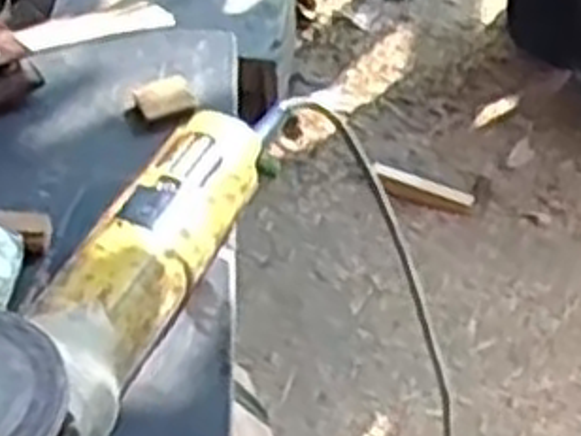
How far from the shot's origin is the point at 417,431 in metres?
1.655

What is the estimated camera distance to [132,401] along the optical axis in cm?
67.7

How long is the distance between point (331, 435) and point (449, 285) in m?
0.306

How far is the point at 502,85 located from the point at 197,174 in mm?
1454

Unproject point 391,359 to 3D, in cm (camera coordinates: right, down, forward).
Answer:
(14.4, 20.1, 178.8)

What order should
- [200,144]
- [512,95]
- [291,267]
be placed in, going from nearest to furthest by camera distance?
[200,144], [291,267], [512,95]

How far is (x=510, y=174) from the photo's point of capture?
1.984 metres

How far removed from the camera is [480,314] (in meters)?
1.791

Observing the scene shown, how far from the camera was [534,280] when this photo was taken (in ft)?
6.095

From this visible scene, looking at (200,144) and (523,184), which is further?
(523,184)

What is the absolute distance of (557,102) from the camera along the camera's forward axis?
208.2 centimetres

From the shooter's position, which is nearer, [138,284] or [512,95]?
[138,284]

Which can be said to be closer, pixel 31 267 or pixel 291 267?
pixel 31 267

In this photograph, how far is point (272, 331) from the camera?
176.4 centimetres

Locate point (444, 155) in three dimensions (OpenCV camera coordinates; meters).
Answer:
(0.247, -0.100, 2.005)

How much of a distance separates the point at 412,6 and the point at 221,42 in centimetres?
134.3

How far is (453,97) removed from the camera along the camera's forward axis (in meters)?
2.075

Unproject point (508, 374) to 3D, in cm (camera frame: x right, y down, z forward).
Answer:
(30.1, 21.6, 173.2)

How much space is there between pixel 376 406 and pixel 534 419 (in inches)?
8.38

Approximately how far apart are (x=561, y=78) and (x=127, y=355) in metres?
1.581

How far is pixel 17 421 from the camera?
55.8 cm

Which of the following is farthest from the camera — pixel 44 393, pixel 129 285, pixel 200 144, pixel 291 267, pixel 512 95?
pixel 512 95

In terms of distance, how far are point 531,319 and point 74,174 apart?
1.137 meters
